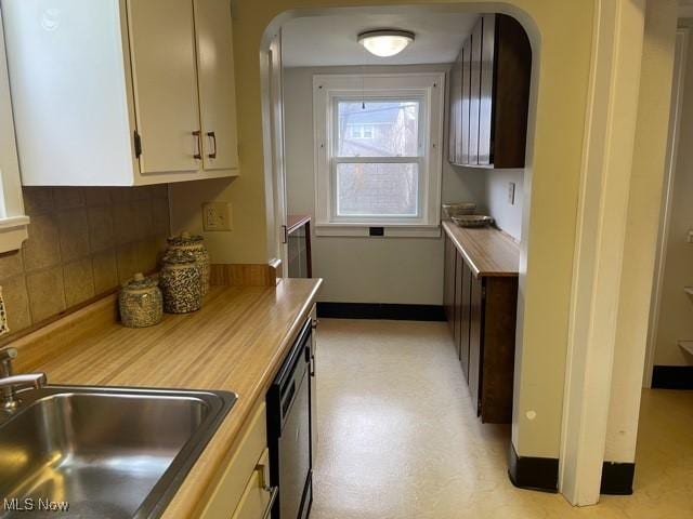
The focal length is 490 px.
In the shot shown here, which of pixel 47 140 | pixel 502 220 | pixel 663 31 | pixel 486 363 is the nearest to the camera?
pixel 47 140

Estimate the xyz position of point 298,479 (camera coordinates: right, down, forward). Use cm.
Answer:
(-16, 73, 162)

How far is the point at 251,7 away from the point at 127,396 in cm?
148

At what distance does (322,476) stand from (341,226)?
96.3 inches

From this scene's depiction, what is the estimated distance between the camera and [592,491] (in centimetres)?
199

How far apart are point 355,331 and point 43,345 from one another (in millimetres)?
2988

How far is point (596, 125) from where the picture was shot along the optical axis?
5.82 feet

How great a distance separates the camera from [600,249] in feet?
5.89

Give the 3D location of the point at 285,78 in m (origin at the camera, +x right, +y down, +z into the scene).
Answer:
(-0.52, -1.54, 4.16)

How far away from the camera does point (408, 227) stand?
422cm

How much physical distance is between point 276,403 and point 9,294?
698 millimetres

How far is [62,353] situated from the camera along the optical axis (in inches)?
51.5

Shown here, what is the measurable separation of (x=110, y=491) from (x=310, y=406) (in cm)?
90

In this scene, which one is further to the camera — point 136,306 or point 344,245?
point 344,245

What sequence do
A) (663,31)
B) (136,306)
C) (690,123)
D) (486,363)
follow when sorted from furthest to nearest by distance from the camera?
(690,123), (486,363), (663,31), (136,306)

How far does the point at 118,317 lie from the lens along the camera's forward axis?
1571mm

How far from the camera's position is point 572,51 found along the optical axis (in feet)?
5.86

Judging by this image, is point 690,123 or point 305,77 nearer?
point 690,123

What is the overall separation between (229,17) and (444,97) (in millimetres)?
2593

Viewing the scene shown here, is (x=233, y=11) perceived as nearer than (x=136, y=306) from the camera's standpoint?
No

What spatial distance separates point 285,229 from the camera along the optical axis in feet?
7.75

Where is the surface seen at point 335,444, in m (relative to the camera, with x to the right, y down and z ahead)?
(-0.06, 0.93, 2.44)

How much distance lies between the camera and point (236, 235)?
6.60 ft
